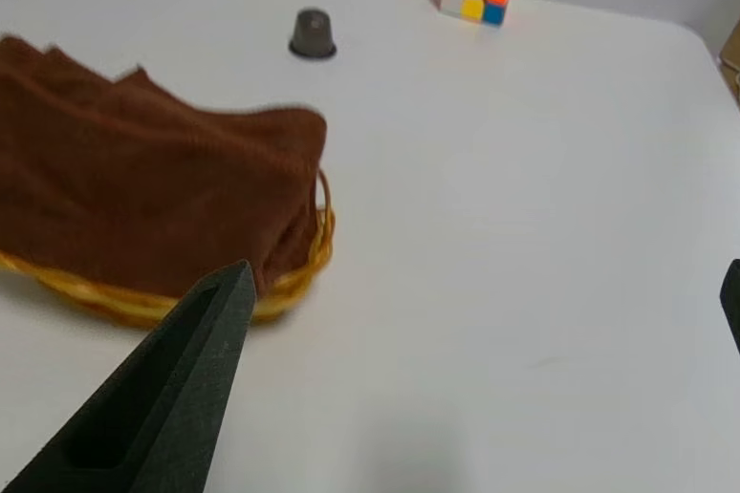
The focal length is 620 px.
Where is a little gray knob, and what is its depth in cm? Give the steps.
Pixel: (313, 33)
Edges: (313, 7), (313, 60)
Size in pixels = 60 − 7 = 53 px
Physical size ≈ 3.8 cm
Depth = focal length × physical size / size in pixels = 620 × 3.8 / 53 = 44.5 cm
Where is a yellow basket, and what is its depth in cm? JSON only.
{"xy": [131, 305], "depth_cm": 25.3}
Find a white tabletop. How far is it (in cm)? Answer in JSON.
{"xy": [523, 246], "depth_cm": 35.4}
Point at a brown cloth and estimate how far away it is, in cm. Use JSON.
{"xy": [113, 169], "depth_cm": 23.7}
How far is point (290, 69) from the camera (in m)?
0.43
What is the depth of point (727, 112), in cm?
48.2
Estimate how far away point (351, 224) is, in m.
0.34
